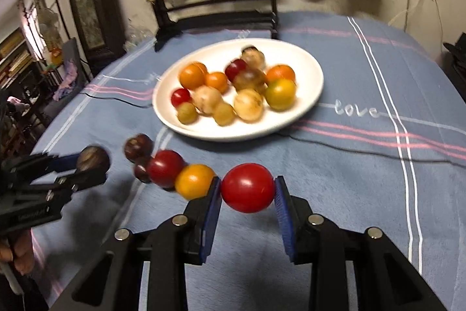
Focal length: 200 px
<question>Looking at the picture, what's the actual width of the red fruit? Write numbers in words.</question>
<answer>Thirty-one millimetres.</answer>
<question>depth of the red fruit
Write numbers in words.</question>
<answer>One hundred seven millimetres.</answer>
